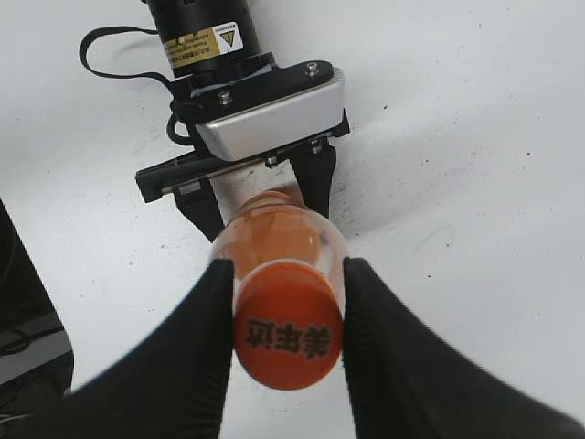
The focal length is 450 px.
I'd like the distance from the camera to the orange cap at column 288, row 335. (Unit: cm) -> 10.4 centimetres.
